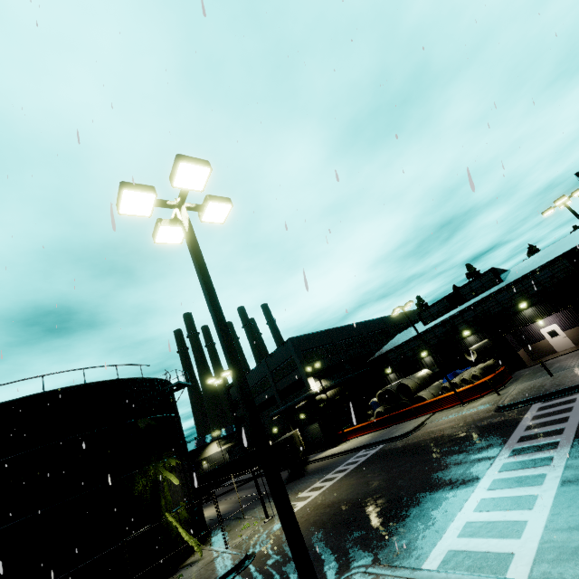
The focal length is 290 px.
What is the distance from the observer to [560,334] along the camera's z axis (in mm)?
28469

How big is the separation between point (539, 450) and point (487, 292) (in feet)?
82.9

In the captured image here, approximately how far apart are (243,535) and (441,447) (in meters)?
13.6

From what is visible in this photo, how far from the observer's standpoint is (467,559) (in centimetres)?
769

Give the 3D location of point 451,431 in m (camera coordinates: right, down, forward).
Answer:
(11.07, 9.71, 19.73)

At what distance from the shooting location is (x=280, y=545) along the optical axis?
47.3ft

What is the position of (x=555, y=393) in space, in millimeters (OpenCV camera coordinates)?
(15578, 6077, 16984)

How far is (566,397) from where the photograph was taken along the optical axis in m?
16.0

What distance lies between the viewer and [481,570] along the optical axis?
23.4 feet

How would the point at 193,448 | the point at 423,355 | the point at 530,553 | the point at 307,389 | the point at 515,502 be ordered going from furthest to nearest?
1. the point at 193,448
2. the point at 307,389
3. the point at 423,355
4. the point at 515,502
5. the point at 530,553

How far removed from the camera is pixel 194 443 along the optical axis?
250ft

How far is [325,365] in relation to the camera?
43000mm

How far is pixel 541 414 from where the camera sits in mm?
15242

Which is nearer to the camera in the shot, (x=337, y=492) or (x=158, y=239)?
(x=158, y=239)

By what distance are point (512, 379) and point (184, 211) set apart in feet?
105

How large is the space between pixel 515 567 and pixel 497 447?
8537mm

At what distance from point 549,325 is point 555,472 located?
26028mm

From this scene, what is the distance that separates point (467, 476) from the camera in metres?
12.3

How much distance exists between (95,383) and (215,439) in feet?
207

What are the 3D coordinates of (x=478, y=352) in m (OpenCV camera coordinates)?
(18.27, 6.09, 28.05)

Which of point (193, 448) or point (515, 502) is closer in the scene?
point (515, 502)

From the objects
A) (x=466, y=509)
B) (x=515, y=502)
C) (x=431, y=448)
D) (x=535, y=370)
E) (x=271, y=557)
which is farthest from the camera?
(x=535, y=370)

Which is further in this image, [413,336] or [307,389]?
[307,389]
